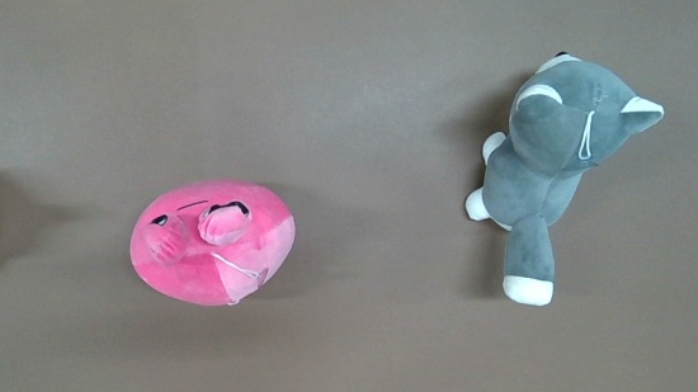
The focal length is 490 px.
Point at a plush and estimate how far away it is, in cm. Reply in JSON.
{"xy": [211, 240], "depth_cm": 46.5}
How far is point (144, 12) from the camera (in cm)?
60.7
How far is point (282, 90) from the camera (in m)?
0.618
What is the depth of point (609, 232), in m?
0.633
